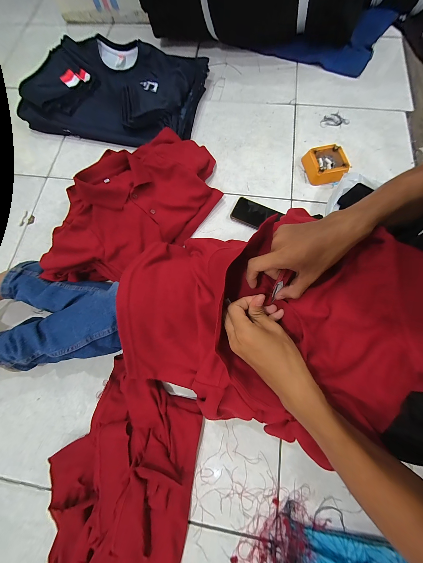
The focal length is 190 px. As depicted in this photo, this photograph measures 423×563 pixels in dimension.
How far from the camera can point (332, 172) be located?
21.33 inches

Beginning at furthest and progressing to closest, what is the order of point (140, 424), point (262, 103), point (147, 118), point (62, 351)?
1. point (262, 103)
2. point (147, 118)
3. point (140, 424)
4. point (62, 351)

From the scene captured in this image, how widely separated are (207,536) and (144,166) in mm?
850

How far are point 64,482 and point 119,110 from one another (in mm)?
953

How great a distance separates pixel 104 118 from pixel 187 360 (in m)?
0.776

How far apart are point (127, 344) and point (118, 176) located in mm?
419

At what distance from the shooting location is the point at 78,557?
1.106ft

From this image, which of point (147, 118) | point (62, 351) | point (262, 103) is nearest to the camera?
point (62, 351)

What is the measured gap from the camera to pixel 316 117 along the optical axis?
63.9cm

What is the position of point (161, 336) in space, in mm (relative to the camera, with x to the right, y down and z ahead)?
(-83, 94, 314)

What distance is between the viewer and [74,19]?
74.1 centimetres

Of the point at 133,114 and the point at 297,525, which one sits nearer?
the point at 297,525

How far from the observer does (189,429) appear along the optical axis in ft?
1.295

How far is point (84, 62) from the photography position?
0.610m

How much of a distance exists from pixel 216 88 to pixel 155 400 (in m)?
1.046

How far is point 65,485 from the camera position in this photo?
1.215 ft

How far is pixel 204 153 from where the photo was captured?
23.48 inches

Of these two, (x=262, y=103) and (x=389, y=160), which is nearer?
(x=389, y=160)

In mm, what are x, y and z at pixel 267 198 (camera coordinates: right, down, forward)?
(173, -256, 572)

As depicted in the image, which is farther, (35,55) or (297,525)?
(35,55)

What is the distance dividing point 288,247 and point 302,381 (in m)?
0.158

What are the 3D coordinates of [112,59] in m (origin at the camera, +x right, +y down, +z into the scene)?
(-0.331, -0.747, 0.626)

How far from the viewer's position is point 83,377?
0.456m
